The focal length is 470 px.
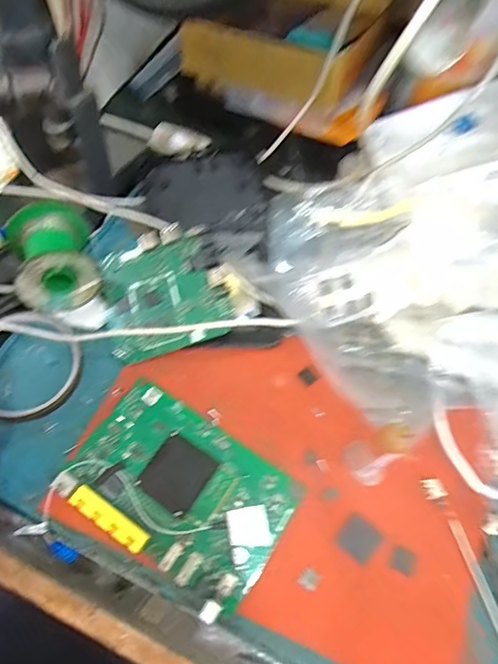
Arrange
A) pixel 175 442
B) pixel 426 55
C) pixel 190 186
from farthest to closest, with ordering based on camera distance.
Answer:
1. pixel 190 186
2. pixel 175 442
3. pixel 426 55

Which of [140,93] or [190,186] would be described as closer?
[190,186]

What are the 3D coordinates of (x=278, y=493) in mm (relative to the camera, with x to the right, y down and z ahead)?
(20, 112, 327)

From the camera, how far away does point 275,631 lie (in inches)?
11.55

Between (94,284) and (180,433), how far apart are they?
0.142 metres

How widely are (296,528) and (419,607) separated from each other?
8.9 centimetres

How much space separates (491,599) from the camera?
0.304 meters

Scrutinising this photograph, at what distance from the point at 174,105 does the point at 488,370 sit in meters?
0.423

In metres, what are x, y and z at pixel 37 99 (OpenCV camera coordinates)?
(-0.093, -0.103, 0.208)

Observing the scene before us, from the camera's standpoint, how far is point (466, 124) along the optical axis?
0.450 metres

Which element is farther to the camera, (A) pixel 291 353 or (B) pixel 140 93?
(B) pixel 140 93

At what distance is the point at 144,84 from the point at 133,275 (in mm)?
248

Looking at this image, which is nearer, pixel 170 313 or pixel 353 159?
pixel 170 313

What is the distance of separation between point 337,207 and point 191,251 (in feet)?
0.397

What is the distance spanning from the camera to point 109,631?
325 millimetres

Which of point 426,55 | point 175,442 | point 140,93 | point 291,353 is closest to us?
point 426,55

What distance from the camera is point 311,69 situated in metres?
0.383

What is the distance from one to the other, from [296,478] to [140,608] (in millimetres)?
177

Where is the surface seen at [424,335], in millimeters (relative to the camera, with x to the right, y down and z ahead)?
(132, 3, 354)

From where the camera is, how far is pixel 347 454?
0.341 m

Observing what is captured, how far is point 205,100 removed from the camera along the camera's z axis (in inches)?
19.72

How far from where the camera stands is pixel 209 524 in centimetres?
31.5

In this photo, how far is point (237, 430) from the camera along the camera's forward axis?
13.67 inches
